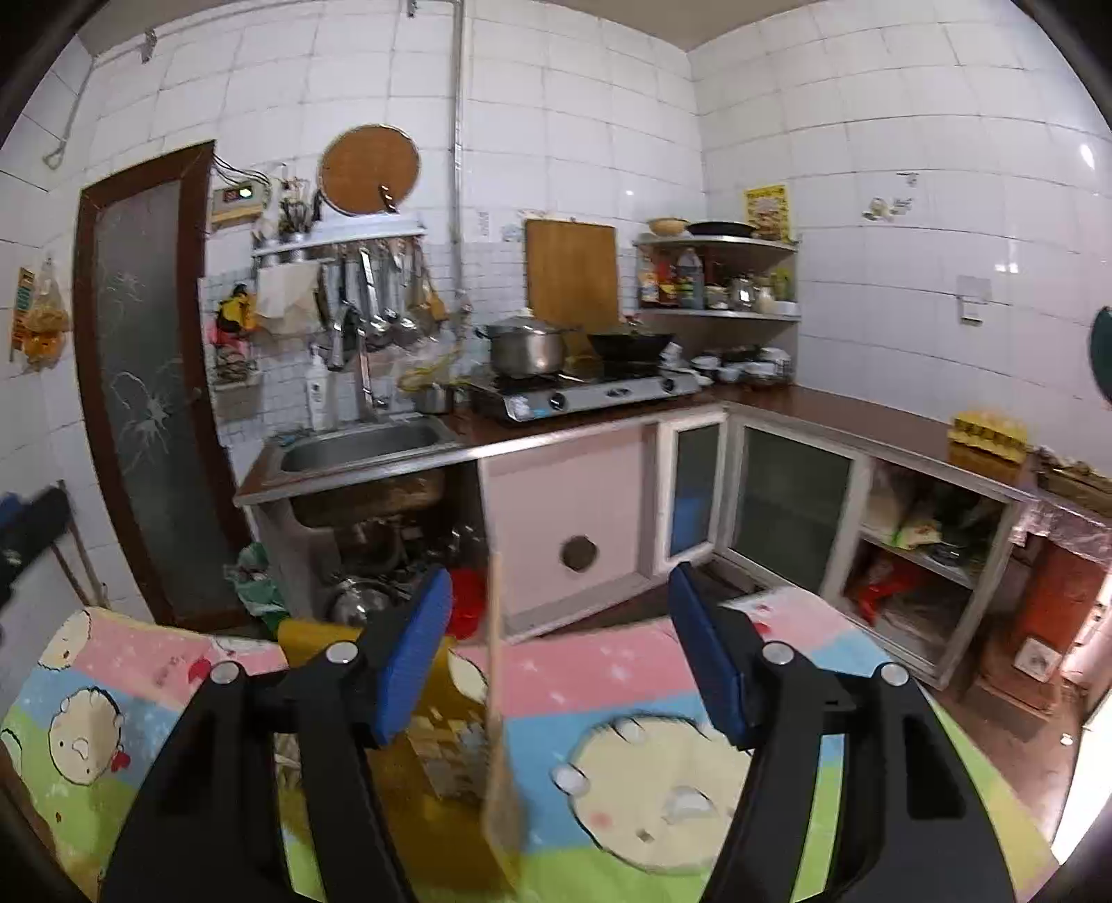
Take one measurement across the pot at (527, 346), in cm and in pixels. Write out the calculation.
Actual size ≈ 25.0 cm
Edge pixels: (490, 359), (568, 330)
Size in the image = √((568 - 490)² + (359 - 330)²) = 83 px
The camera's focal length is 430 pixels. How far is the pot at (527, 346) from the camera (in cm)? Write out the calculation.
Depth = focal length × actual size / size in the image = 430 × 25.0 / 83 = 129.5 cm
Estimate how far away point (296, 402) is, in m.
1.257
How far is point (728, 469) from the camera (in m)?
1.474
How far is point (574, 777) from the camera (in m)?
0.243
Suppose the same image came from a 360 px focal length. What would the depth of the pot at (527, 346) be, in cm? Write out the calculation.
Depth = focal length × actual size / size in the image = 360 × 25.0 / 83 = 108.4 cm
